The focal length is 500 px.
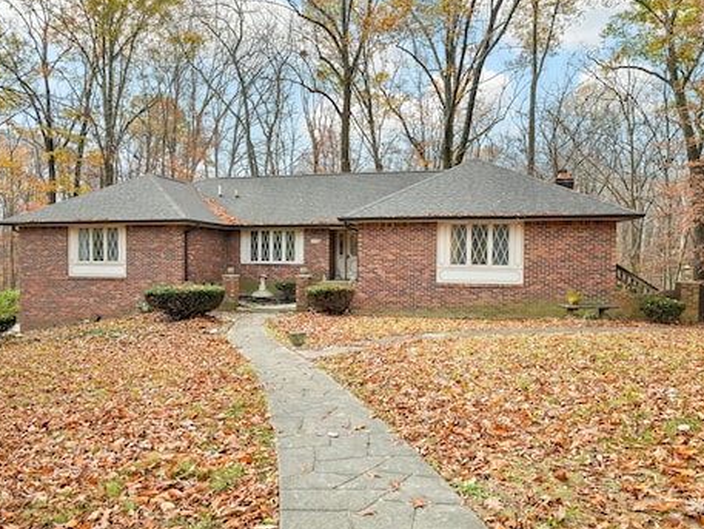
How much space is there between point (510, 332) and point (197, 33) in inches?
945

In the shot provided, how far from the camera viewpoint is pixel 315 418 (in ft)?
18.1

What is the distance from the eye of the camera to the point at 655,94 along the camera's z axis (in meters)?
25.1

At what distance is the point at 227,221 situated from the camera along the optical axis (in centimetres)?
1829

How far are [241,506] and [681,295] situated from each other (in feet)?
46.4

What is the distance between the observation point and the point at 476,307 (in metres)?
14.7

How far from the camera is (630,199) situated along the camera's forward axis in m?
27.4

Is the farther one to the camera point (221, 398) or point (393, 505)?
point (221, 398)

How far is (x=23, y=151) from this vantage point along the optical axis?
29964 mm

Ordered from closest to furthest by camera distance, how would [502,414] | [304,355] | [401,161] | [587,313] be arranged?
[502,414] < [304,355] < [587,313] < [401,161]

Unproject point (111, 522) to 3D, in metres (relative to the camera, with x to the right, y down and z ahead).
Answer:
(-1.71, 1.82, 3.41)

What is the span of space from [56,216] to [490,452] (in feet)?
53.5

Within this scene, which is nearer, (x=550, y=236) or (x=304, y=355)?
(x=304, y=355)

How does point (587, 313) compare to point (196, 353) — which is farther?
point (587, 313)

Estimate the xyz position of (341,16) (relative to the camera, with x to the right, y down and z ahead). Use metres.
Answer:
(-0.58, -12.04, 23.80)

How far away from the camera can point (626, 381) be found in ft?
21.1

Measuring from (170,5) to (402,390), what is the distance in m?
24.6

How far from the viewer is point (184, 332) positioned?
11788 millimetres

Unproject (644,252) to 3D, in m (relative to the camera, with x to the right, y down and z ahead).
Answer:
(14.31, -0.65, 26.23)

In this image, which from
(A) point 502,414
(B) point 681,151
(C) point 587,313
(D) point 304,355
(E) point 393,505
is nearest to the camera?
(E) point 393,505

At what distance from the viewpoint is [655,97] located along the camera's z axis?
25.3 m

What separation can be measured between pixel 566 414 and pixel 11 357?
1089 cm

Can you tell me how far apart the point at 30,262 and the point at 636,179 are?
28.8m
